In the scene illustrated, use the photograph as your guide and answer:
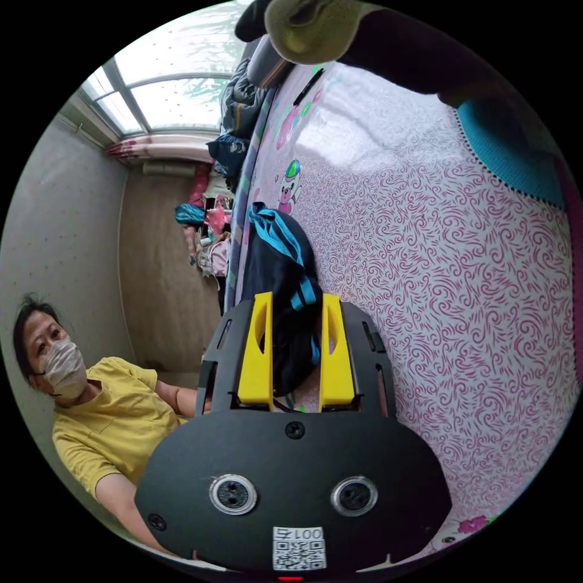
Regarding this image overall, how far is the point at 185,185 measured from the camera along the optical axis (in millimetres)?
2744

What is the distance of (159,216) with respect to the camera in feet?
9.279

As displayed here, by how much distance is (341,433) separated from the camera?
0.142ft

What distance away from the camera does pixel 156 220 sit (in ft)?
9.303

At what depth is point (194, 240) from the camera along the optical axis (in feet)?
10.584

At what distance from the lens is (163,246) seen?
3.183m

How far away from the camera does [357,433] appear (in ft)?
0.140

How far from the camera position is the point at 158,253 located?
3186mm

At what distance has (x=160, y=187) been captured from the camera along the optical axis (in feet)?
8.275

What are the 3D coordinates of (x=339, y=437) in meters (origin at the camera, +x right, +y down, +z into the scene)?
(0.015, 0.044, 0.042)
